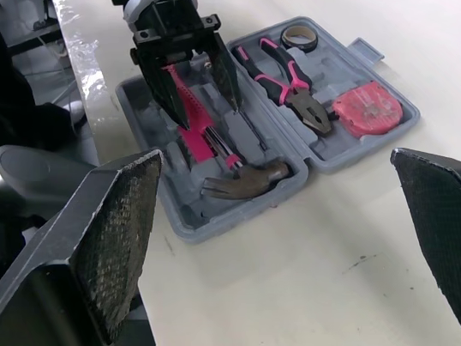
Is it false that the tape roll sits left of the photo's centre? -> yes
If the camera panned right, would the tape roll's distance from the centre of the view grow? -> no
